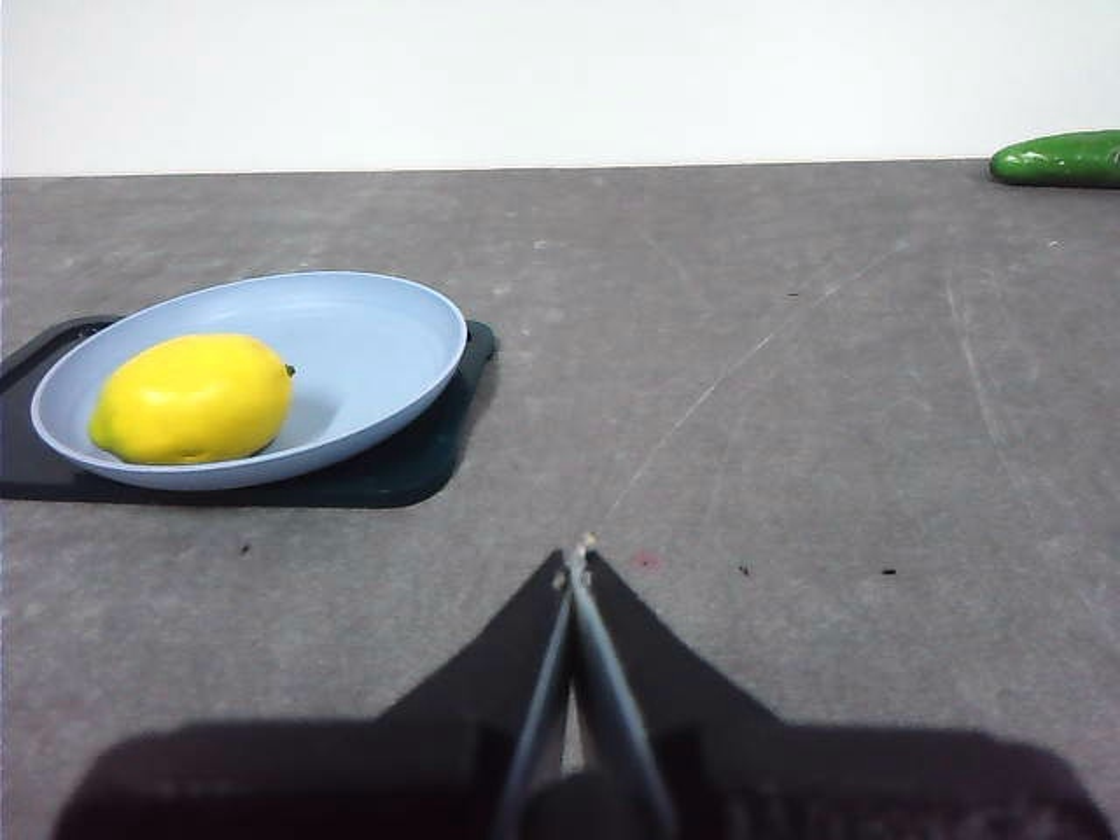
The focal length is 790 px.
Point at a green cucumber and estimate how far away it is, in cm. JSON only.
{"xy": [1082, 158], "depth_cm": 59.9}
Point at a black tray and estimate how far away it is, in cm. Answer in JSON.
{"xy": [406, 468], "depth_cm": 34.4}
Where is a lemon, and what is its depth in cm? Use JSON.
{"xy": [196, 398], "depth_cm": 31.3}
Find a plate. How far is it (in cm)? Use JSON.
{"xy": [371, 342], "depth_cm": 43.0}
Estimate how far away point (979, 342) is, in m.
0.42
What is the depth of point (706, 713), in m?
0.08
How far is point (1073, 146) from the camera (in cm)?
60.3
